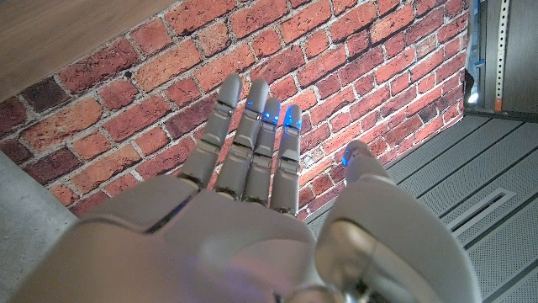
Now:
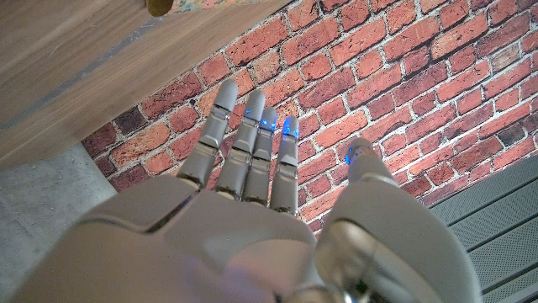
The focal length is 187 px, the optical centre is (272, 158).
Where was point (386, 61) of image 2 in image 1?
[332, 42]
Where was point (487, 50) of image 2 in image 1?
[413, 39]
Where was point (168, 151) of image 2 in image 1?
[103, 132]
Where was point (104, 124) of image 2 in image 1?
[6, 98]
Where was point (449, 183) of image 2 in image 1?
[383, 155]
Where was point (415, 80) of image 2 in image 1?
[357, 62]
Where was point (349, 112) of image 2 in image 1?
[300, 91]
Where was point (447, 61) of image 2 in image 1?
[383, 46]
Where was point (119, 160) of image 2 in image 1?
[35, 143]
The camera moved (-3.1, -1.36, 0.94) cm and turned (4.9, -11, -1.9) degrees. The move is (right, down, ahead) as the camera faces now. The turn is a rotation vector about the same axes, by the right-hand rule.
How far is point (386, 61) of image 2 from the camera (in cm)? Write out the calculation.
Match in image 1: (332, 42)
Lens distortion: small, but non-square pixels can throw off triangulation
Estimated depth ≈ 58.1 cm
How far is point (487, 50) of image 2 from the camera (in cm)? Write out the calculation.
Match in image 1: (413, 39)
Lens distortion: small, but non-square pixels can throw off triangulation
Estimated depth ≈ 60.0 cm
